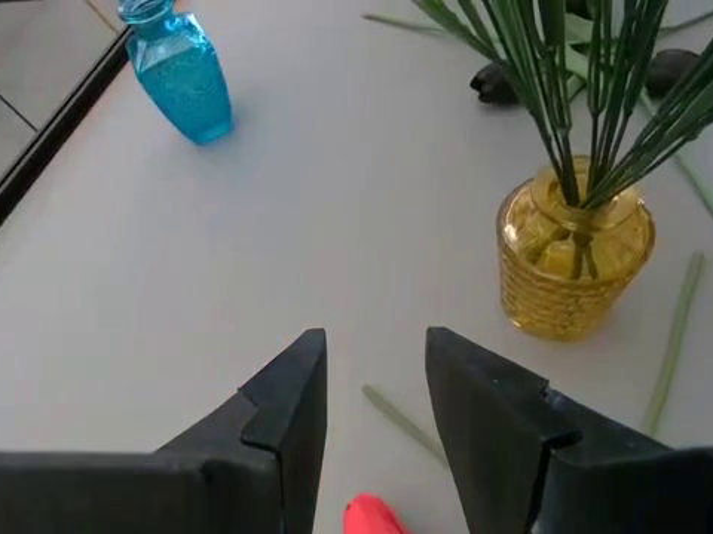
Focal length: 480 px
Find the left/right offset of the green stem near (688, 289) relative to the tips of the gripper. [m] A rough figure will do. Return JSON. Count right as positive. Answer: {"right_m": 0.21}
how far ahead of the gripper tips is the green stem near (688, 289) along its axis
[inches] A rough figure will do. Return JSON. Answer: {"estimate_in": 7}
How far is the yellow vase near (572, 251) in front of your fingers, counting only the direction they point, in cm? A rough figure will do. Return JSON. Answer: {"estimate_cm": 12}
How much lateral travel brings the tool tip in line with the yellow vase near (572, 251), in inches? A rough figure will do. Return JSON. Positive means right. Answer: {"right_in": 4}
